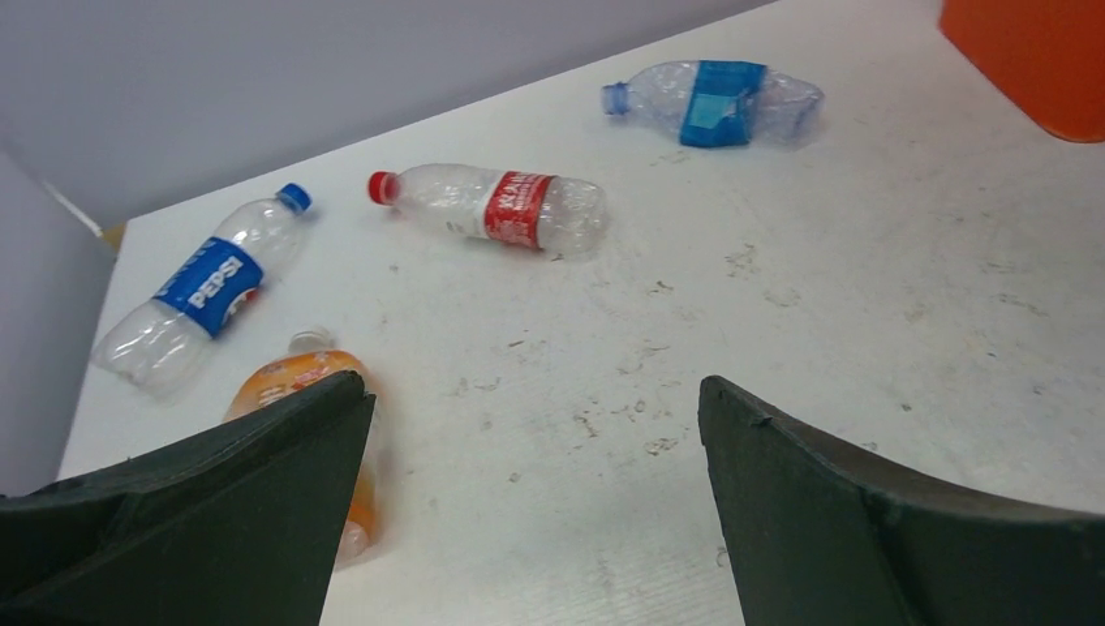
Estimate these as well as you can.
In a NumPy image array indexed as img[row, col] with row 0 at the top, is the row index of the bottle at <151, 348> smaller than that of the blue cap at <293, 196>? no
In OpenGL-style texture coordinates with v = 0 at the bottom of the image, which has the smaller v, the bottle at <151, 348> or the blue cap at <293, 196>? the bottle
